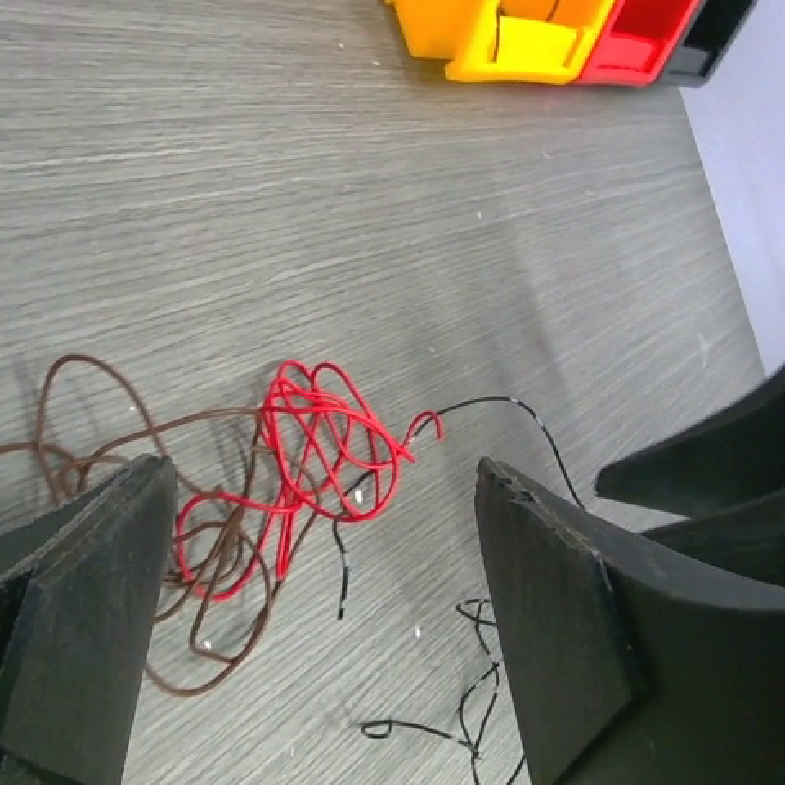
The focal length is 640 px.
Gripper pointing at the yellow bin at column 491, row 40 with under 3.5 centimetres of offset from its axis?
no
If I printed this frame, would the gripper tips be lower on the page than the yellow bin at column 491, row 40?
yes
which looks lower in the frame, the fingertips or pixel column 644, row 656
pixel column 644, row 656
